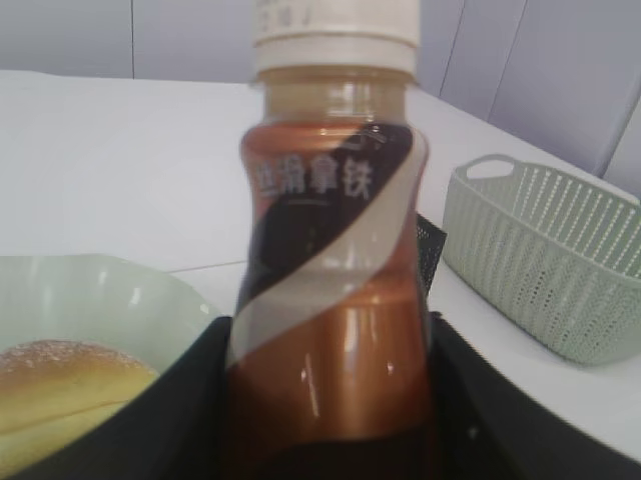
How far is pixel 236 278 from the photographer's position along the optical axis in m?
0.42

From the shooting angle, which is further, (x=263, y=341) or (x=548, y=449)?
(x=263, y=341)

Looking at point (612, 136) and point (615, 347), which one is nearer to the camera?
point (615, 347)

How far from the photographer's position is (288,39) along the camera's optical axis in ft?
0.29

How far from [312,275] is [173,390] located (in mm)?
31

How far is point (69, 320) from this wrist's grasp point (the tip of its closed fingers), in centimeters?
25.2

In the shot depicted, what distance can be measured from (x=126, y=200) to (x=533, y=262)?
38.3cm

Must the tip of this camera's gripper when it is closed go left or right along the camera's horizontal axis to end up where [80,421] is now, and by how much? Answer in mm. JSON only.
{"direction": "left", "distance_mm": 108}

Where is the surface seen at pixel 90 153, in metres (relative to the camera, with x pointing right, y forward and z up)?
(-0.270, 0.581, 0.082)

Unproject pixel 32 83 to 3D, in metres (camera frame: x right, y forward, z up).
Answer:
(-0.442, 0.762, 0.215)

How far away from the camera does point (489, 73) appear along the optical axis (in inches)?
40.91

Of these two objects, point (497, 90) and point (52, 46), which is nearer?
point (52, 46)

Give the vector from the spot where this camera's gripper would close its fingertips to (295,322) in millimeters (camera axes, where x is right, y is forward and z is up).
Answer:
(-7, -36, 15)

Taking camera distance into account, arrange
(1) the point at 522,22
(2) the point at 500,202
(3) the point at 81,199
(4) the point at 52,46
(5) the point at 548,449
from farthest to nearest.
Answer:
(1) the point at 522,22
(4) the point at 52,46
(2) the point at 500,202
(3) the point at 81,199
(5) the point at 548,449

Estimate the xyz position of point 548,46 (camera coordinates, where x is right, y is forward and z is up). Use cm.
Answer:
(41.7, 91.3, 32.5)

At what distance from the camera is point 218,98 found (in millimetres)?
853

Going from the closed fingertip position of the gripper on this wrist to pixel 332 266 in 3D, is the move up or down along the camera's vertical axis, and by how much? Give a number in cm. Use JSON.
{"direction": "up", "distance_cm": 2.4}

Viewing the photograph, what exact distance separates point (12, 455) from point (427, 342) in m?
0.19

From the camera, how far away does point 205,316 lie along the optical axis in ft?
0.97

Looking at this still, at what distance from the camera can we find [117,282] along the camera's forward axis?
32.1cm

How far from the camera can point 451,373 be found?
92 millimetres

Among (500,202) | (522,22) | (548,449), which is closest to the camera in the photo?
(548,449)

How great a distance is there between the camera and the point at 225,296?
392mm

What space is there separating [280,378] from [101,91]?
807 mm

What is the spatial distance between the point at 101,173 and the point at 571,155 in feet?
2.55

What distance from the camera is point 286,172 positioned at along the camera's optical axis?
0.09 metres

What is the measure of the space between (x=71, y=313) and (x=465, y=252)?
12.55 inches
